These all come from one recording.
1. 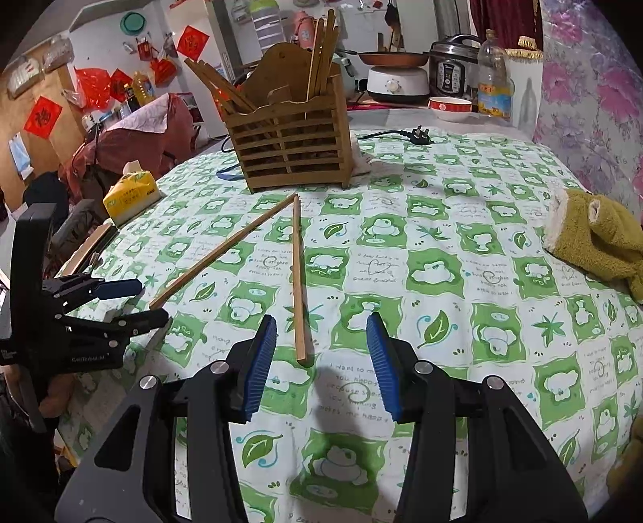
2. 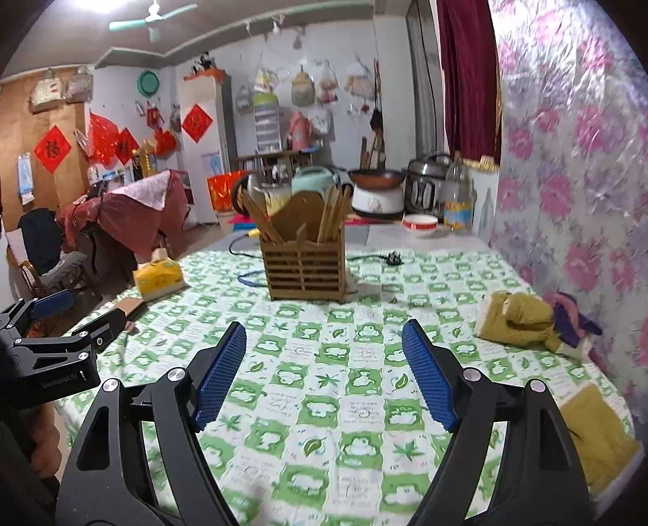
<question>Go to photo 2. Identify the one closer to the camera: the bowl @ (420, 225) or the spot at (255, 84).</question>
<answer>The bowl @ (420, 225).</answer>
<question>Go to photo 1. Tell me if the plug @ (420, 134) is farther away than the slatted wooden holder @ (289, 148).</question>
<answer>Yes.</answer>
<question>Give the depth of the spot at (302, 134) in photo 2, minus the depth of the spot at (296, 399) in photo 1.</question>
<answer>1.931 m.</answer>
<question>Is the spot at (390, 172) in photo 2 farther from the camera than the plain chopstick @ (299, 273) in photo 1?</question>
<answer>Yes.</answer>
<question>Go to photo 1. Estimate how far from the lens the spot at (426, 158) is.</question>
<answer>0.328 m.</answer>
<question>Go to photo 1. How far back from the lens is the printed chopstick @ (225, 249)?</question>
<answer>0.245 m.</answer>
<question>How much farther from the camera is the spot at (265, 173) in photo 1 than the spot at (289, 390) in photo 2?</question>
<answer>0.047 m.</answer>
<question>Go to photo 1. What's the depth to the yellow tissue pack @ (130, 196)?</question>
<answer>0.360 m.</answer>
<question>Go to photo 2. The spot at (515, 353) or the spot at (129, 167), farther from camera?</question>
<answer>The spot at (129, 167).</answer>
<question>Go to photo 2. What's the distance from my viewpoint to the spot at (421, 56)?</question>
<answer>1.668 m.</answer>
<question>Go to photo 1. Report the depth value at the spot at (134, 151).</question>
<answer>1.184 m.</answer>
